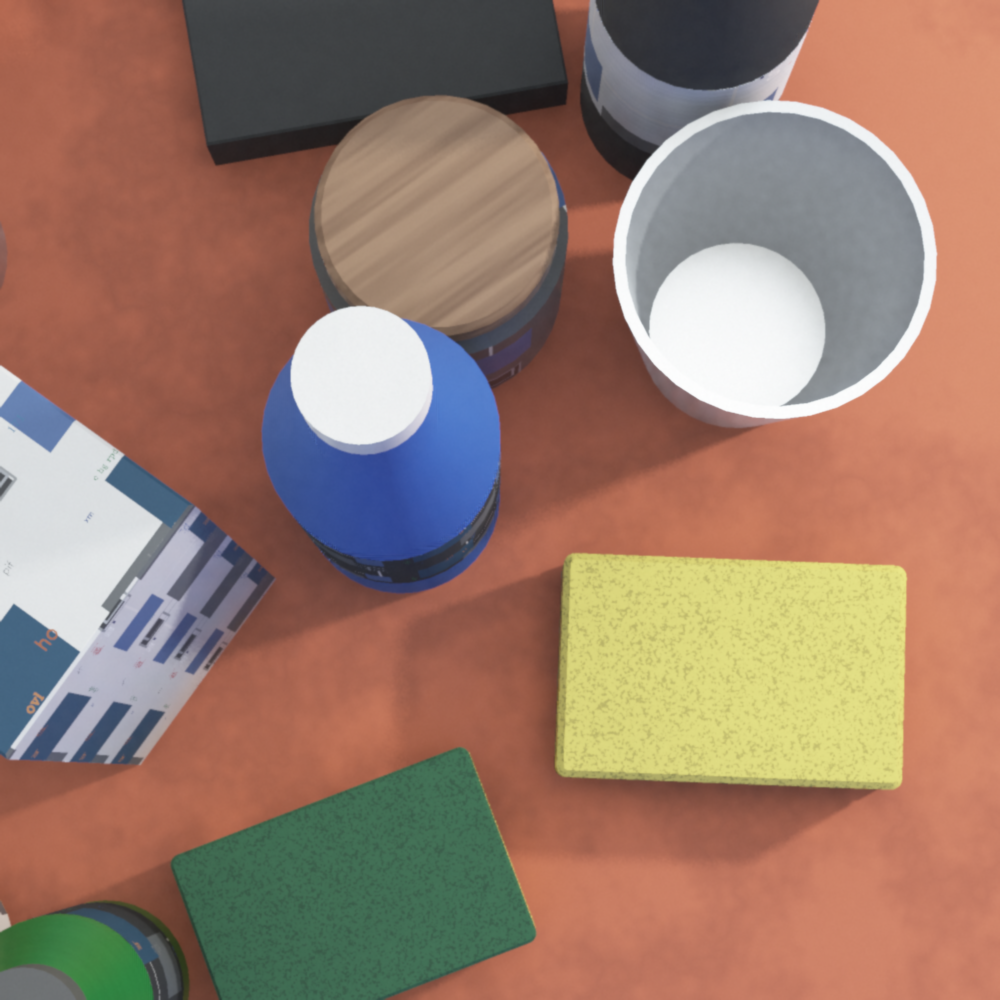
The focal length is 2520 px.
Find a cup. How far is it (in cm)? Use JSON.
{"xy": [772, 263], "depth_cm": 77.5}
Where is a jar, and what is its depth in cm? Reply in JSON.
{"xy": [445, 228], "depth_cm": 67.7}
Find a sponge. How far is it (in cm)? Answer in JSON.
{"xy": [358, 890], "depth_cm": 72.4}
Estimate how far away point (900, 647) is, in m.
0.734
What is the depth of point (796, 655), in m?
0.734
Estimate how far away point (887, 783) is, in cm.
73.0
